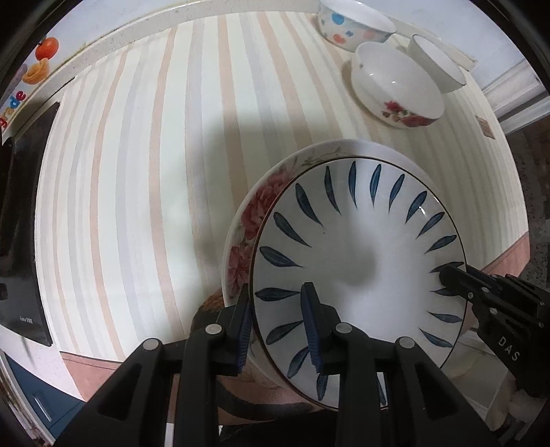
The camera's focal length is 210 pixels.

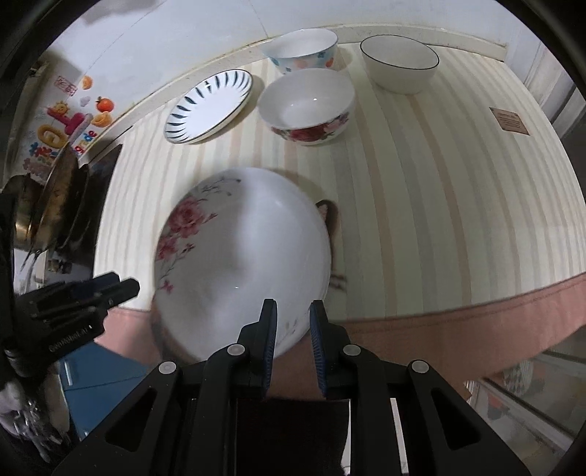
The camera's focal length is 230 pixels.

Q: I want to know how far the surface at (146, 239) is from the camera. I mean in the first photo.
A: About 181 mm.
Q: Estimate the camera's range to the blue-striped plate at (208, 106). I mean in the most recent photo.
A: Maybe 348 mm.
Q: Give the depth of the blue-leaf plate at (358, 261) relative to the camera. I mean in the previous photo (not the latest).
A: Somewhere near 169 mm.
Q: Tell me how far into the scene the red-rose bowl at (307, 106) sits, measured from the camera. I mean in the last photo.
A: 287 mm.
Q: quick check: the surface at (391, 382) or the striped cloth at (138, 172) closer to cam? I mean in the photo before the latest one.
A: The surface at (391, 382).
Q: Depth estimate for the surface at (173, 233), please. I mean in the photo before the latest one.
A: The camera is 183 mm from the surface at (173, 233).
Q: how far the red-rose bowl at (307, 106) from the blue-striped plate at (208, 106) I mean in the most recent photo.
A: They're about 205 mm apart.
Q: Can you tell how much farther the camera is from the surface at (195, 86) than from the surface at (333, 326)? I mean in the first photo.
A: 121 mm more distance.
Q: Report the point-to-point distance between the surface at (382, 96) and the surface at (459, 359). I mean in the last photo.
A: Around 366 mm, point to point.
